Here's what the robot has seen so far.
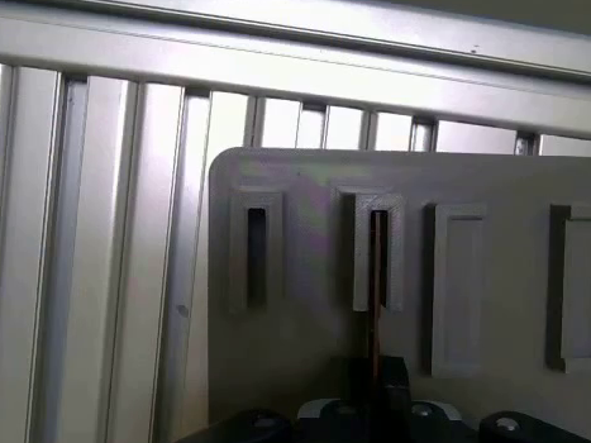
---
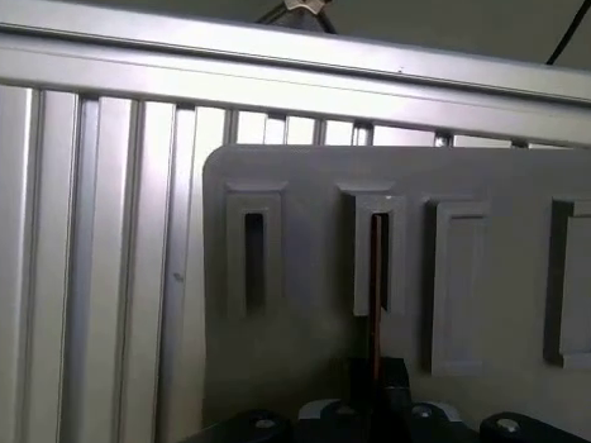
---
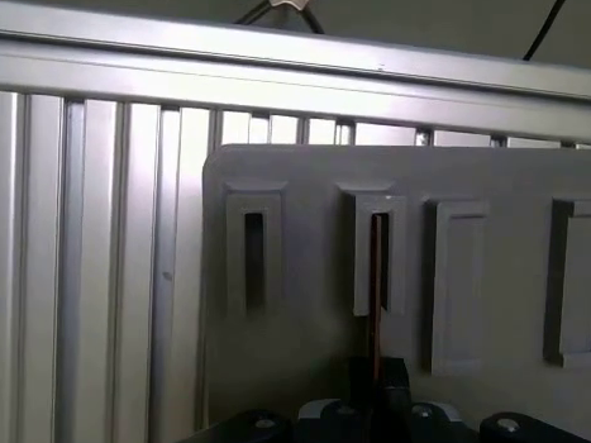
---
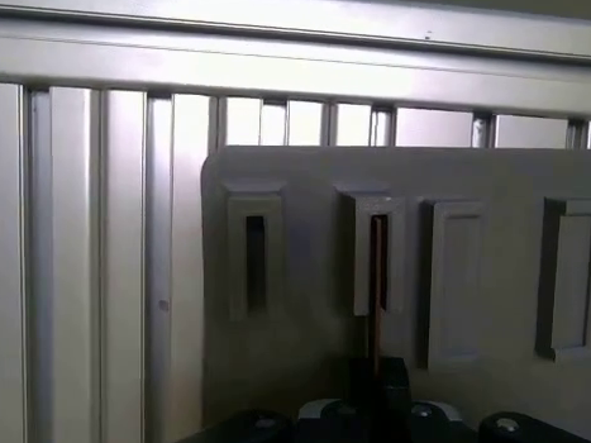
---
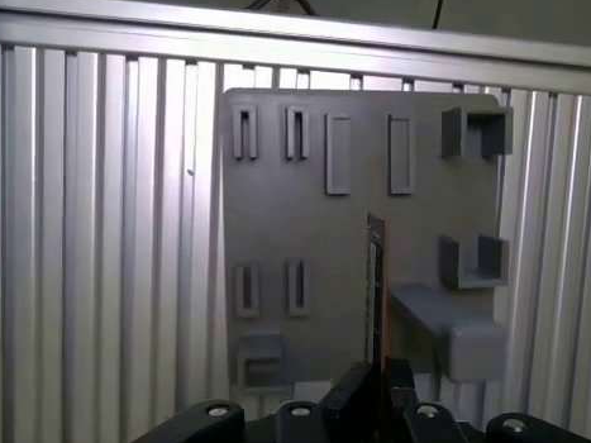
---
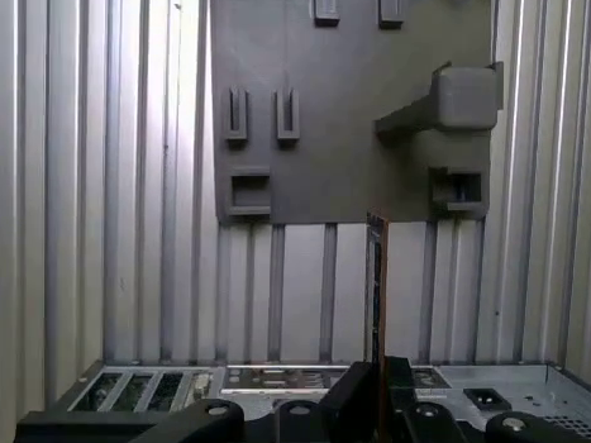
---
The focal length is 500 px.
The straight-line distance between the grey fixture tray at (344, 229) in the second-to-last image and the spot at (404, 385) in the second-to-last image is 23.7 cm.
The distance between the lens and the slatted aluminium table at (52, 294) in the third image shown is 22.6 cm.
